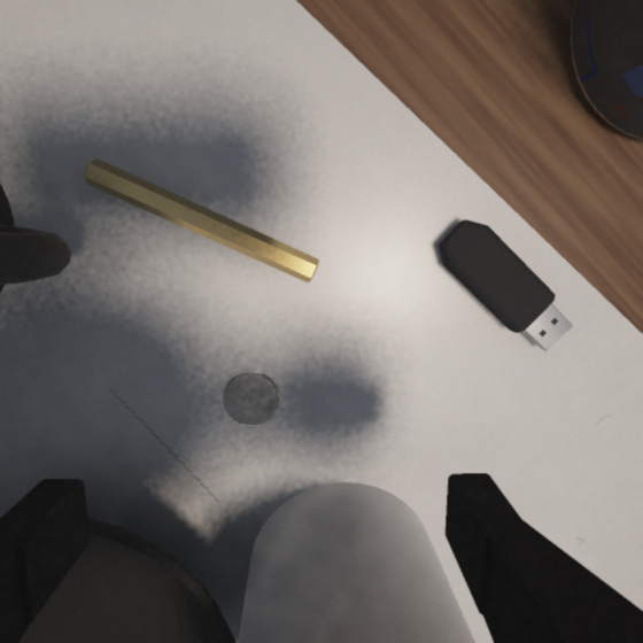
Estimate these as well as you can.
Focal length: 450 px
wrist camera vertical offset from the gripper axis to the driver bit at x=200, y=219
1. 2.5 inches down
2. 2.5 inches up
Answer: 2
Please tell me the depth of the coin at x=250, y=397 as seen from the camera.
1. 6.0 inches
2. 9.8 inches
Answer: 1
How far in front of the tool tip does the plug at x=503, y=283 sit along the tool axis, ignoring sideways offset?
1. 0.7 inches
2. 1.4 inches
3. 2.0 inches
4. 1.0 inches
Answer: 3
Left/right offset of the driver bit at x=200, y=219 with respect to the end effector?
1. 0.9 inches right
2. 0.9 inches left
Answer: 2
